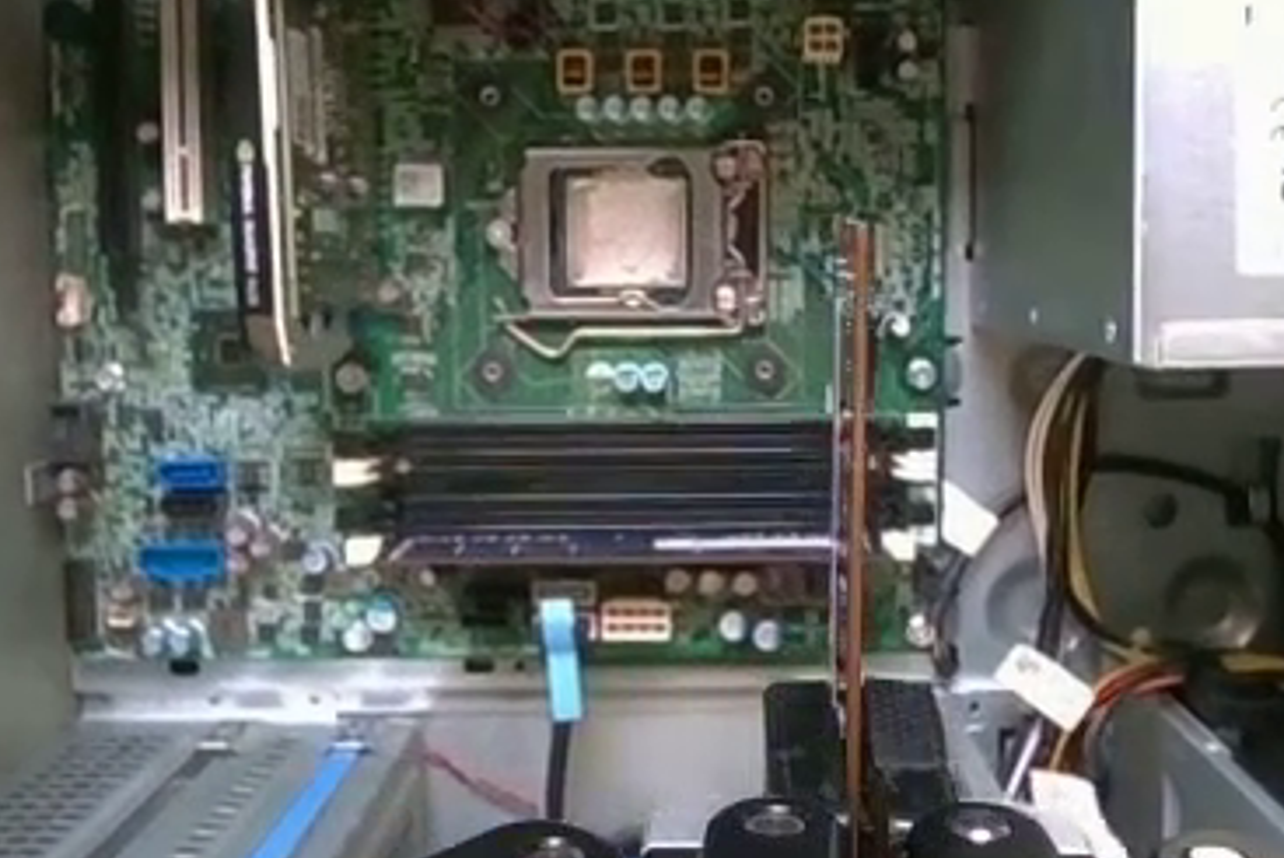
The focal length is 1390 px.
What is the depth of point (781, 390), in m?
0.39
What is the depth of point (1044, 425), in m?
0.38
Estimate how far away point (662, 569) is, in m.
0.38
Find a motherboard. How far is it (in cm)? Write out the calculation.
Location: (467, 148)
Edge pixels: (54, 189), (942, 189)
Size in pixels = 942 - 54 = 888 px
Actual size ≈ 24.4 cm
Distance = focal length * actual size / size in pixels = 1390 * 24.4 / 888 = 38.2 cm
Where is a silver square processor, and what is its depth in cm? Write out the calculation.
Location: (621, 218)
Edge pixels: (565, 229), (687, 229)
Size in pixels = 687 - 565 = 122 px
Actual size ≈ 3.3 cm
Distance = focal length * actual size / size in pixels = 1390 * 3.3 / 122 = 37.6 cm
